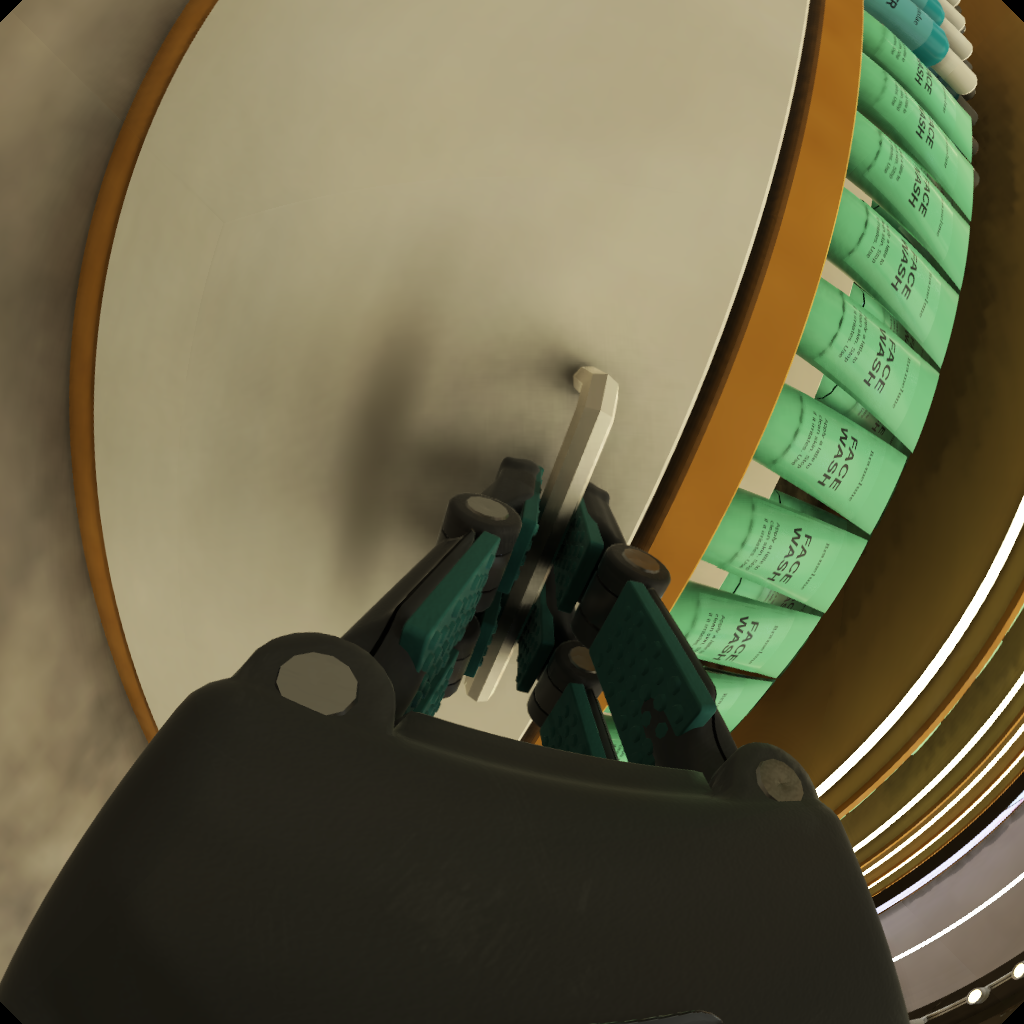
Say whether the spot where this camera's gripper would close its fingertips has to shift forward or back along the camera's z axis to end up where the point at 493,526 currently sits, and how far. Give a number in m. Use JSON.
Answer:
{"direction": "back", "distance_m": 0.047}

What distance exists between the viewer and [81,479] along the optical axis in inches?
7.13

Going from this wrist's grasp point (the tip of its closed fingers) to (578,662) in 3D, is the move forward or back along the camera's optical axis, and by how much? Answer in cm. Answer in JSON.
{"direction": "back", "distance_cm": 3.0}

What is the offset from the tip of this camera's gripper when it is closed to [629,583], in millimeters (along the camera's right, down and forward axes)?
(18, -1, -47)

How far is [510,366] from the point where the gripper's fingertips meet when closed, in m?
0.063

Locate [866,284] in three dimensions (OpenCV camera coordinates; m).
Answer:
(0.207, -0.133, 0.163)

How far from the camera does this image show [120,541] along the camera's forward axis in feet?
0.571

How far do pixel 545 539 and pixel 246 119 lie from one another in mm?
202

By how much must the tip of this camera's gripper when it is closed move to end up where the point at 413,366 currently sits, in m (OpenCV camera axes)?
(-0.038, -0.064, 0.006)

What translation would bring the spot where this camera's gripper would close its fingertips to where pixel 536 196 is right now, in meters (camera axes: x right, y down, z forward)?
(0.003, -0.116, -0.018)

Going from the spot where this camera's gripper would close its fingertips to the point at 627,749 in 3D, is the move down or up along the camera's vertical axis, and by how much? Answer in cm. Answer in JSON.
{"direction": "down", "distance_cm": 2.6}

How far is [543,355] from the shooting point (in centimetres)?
13.1

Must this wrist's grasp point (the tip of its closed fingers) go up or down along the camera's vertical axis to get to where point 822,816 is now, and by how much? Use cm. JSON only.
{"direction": "down", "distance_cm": 2.1}

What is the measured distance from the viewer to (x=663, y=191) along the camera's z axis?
0.106 meters

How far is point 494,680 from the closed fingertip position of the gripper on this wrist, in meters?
0.041

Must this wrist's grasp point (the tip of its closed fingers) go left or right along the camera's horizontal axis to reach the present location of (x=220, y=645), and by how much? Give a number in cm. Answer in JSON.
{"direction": "left", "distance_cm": 16.9}

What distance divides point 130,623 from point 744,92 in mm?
427

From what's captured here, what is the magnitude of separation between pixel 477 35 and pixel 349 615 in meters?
0.242

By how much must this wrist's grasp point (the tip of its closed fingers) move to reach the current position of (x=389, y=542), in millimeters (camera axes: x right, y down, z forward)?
(-52, -4, 32)

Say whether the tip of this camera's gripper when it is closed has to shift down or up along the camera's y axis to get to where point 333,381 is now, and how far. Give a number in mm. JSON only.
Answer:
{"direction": "up", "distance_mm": 62}
